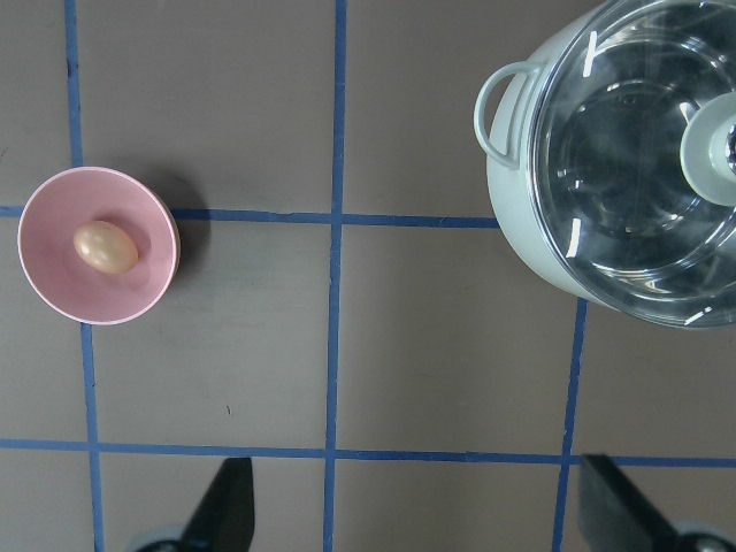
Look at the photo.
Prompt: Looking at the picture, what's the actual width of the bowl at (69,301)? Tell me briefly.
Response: Something like 0.134 m.

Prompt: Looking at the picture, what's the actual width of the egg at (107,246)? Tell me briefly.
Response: Something like 0.057 m.

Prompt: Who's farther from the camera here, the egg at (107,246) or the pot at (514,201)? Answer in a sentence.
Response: The farther one is the egg.

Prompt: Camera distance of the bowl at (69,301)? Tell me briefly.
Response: 0.465 m.

